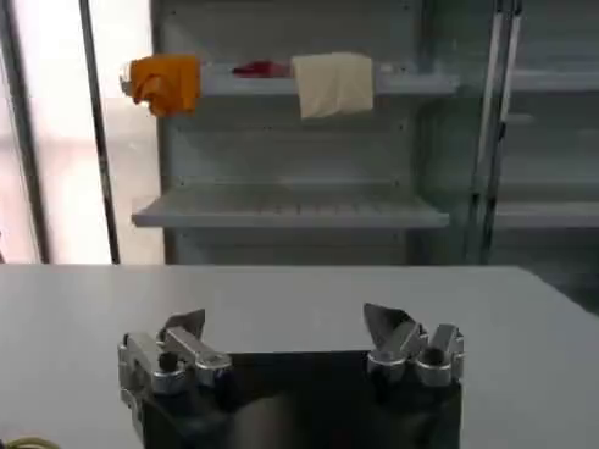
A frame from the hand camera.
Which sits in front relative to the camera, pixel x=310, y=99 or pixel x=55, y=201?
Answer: Pixel x=310, y=99, it seems.
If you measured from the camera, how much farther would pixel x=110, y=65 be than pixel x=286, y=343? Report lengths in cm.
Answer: 119 cm.
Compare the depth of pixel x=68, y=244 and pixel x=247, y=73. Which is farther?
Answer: Pixel x=68, y=244 lies farther out.
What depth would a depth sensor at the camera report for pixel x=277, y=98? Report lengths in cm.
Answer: It's roughly 142 cm from the lens.
